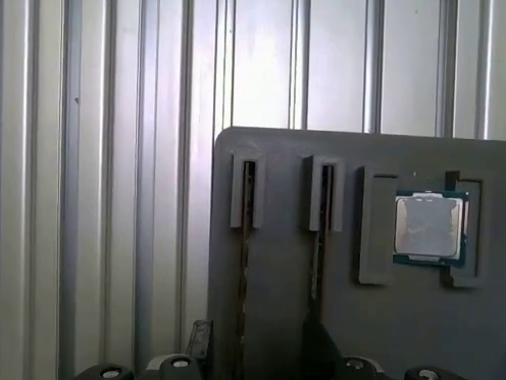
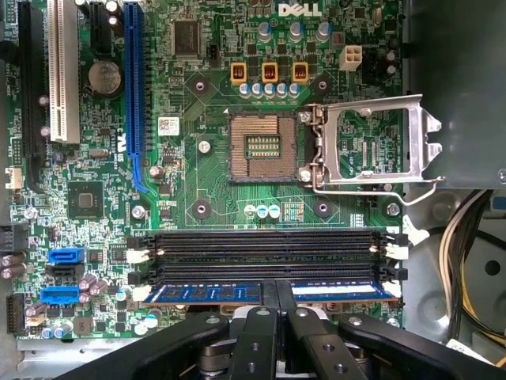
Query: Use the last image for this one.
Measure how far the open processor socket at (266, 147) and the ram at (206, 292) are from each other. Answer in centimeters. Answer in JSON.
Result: {"answer_cm": 9.3}
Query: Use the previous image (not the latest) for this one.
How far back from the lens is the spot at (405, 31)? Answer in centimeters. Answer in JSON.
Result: {"answer_cm": 22.0}
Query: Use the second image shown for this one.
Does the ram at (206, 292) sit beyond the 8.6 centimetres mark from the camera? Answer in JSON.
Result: {"answer": true}
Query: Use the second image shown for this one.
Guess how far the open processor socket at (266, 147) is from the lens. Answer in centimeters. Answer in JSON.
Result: {"answer_cm": 19.2}
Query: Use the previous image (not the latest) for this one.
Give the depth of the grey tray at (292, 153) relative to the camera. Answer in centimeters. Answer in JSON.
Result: {"answer_cm": 20.6}
